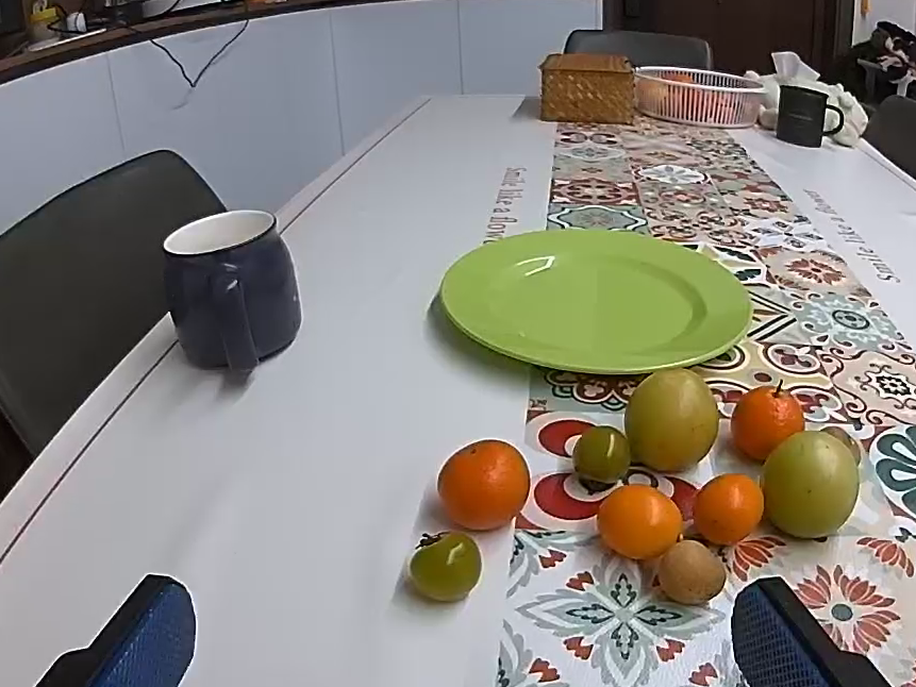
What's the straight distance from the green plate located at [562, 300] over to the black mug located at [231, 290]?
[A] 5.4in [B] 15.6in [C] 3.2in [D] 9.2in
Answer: D
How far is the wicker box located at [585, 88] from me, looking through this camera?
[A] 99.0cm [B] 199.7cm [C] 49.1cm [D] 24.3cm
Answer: A
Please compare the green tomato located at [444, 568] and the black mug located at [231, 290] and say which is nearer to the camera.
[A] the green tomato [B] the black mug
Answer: A
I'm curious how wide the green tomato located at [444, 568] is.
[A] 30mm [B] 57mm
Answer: A
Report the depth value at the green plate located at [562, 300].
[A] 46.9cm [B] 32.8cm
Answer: A
